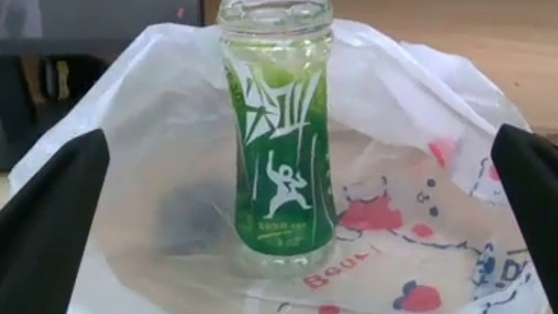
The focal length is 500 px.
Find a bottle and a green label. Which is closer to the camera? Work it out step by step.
Bottle: pixel (275, 17), depth ≈ 28.1 cm
Green label: pixel (285, 196), depth ≈ 32.5 cm
Compare the depths: 28.1 < 32.5
Closer: bottle
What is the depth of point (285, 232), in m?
0.335
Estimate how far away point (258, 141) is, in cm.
31.2
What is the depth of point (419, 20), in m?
0.549
